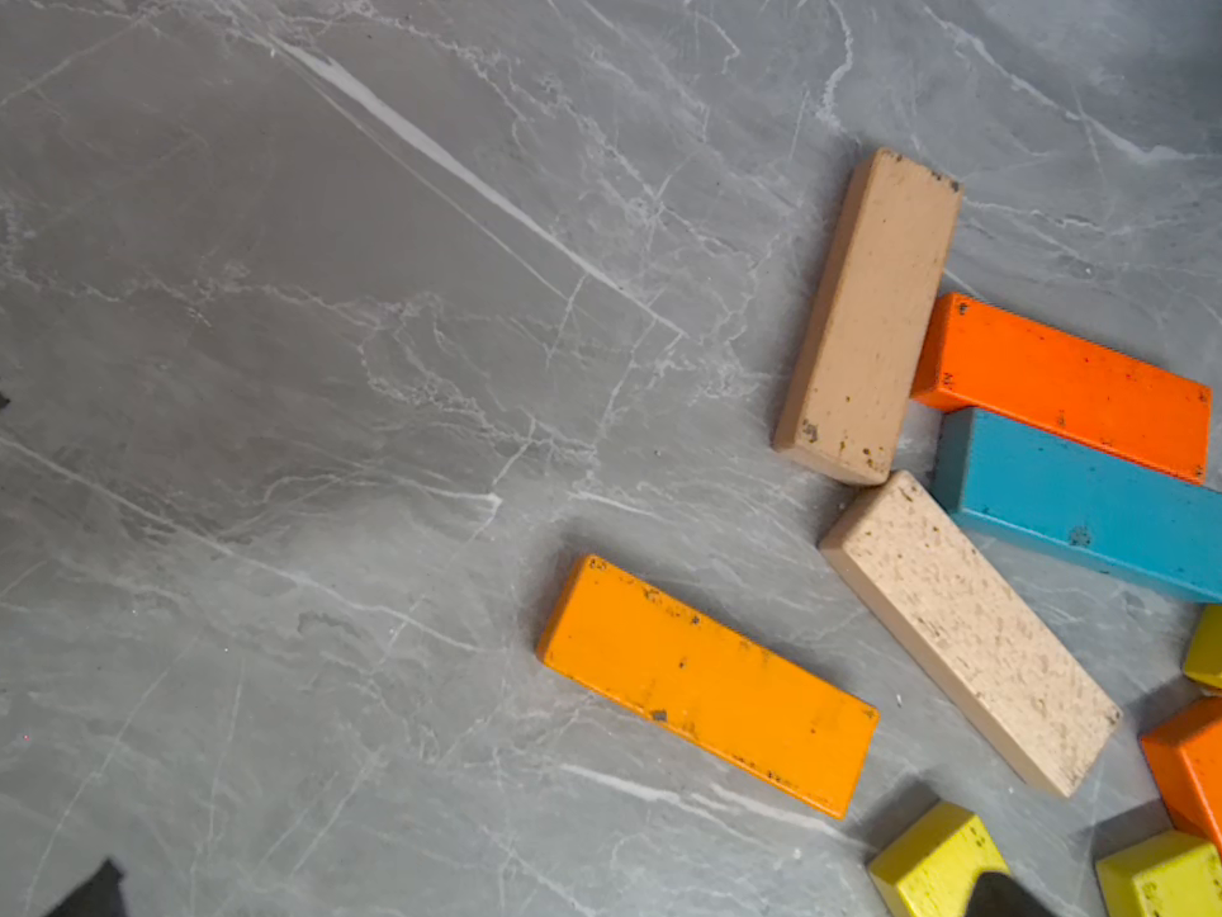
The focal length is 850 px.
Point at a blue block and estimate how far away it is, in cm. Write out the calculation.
Position in the image: (1031, 488)
Edges: (1071, 560), (1105, 455)
Span in pixels = √((1105 − 1071)² + (560 − 455)²) = 110 px
Real span ≈ 3.1 cm
Distance = focal length × real span ÷ span in pixels = 850 × 3.1 ÷ 110 = 24.0 cm
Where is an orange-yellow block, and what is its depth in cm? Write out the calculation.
Position in the image: (625, 641)
Edges: (558, 604), (861, 767)
Span in pixels = √((861 − 558)² + (767 − 604)²) = 344 px
Real span ≈ 8.7 cm
Distance = focal length × real span ÷ span in pixels = 850 × 8.7 ÷ 344 = 21.5 cm
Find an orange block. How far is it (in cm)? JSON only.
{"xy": [1217, 774], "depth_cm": 23.6}
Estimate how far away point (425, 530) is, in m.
0.218
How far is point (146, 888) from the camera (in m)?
0.194
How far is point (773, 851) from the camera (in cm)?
22.2
